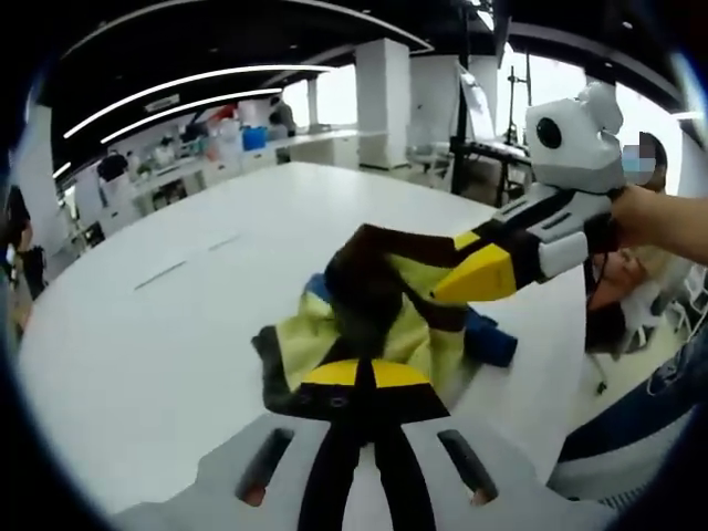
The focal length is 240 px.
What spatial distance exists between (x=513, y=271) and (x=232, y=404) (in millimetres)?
236

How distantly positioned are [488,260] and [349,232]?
310 mm

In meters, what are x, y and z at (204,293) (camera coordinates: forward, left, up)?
(0.277, 0.228, -0.046)

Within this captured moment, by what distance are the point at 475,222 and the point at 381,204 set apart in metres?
0.211

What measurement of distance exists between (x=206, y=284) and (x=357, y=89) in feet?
14.355

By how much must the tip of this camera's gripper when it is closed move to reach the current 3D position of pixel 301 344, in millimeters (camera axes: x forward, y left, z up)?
(30, 41, -8)

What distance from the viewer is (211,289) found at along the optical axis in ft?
0.934

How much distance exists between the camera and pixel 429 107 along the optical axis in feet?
12.081

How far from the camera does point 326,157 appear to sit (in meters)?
2.780

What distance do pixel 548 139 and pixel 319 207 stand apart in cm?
46.7

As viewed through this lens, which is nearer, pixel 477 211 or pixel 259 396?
pixel 259 396

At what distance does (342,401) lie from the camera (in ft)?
0.249

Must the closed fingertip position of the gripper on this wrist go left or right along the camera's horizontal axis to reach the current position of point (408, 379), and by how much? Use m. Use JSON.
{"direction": "right", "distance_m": 0.022}

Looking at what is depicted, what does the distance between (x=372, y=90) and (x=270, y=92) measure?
325.5 centimetres

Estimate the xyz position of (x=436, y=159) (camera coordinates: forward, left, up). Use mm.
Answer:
(2305, -790, 1106)

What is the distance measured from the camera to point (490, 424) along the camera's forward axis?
0.136 meters

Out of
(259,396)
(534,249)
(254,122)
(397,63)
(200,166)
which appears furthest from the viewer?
(254,122)

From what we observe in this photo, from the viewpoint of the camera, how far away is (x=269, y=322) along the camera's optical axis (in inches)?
9.39

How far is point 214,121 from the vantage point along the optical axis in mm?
3995

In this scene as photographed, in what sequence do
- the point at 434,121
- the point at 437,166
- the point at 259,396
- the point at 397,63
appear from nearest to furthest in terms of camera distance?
the point at 259,396, the point at 437,166, the point at 397,63, the point at 434,121

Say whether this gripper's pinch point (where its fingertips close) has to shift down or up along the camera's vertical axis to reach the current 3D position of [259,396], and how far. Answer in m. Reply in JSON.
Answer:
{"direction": "down", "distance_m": 0.068}

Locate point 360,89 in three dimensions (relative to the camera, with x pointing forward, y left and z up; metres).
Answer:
(3.340, 0.067, 3.047)

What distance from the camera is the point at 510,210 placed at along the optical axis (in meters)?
0.145

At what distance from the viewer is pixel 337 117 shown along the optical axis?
4416 mm

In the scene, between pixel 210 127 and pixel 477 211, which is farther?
pixel 210 127

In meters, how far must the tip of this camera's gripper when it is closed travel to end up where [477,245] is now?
0.101

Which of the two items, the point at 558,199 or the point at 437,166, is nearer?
the point at 558,199
